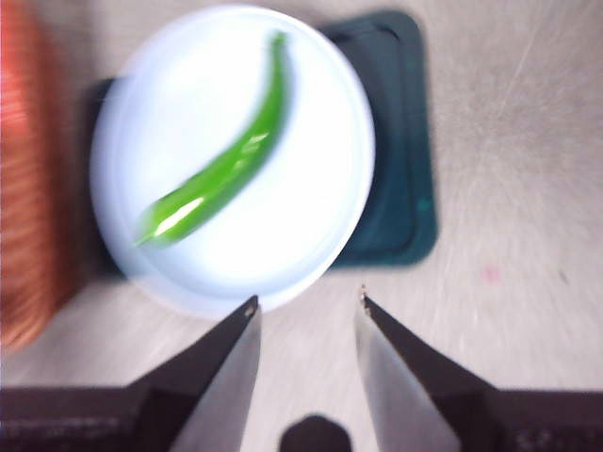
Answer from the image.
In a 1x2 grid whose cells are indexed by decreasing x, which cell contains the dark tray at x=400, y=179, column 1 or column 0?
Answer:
Column 0.
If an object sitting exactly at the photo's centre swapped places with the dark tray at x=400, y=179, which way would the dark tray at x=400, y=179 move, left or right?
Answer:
Left.
